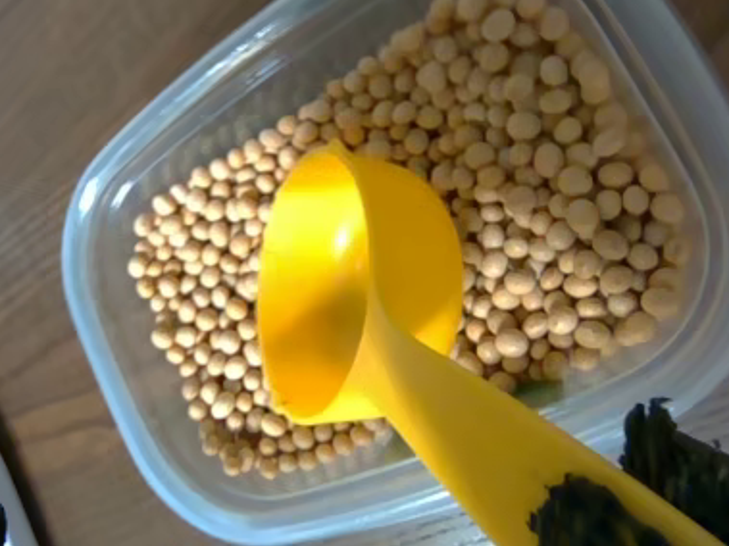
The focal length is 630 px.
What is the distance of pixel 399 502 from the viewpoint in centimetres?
14.7

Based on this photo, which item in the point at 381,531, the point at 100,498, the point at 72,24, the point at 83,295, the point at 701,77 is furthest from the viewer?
the point at 100,498

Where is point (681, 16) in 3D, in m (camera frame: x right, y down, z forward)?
(0.087, -0.071, 0.184)

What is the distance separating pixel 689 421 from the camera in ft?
0.635

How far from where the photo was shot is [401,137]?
17.0cm

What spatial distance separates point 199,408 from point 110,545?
0.145 metres

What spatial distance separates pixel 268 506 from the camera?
16.1 centimetres

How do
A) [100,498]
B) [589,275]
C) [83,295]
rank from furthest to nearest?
[100,498] → [83,295] → [589,275]

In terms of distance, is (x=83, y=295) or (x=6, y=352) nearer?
(x=83, y=295)

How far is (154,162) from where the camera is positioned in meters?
0.166

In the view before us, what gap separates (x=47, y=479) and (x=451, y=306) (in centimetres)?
24.3

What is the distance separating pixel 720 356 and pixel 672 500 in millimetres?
52

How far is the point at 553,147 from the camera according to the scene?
0.145m

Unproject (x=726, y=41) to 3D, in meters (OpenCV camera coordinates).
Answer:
(0.097, -0.063, 0.182)

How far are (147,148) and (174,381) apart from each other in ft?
0.223

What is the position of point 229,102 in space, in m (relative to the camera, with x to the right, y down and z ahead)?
(-0.034, -0.043, 0.156)

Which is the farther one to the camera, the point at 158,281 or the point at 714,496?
the point at 158,281

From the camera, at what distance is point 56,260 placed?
0.268 metres

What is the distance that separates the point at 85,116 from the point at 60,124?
0.015 metres

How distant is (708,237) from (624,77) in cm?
3.6

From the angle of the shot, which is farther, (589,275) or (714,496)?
(589,275)

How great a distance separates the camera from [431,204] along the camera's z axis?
0.454 feet

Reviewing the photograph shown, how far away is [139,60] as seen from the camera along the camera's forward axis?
24.3 cm
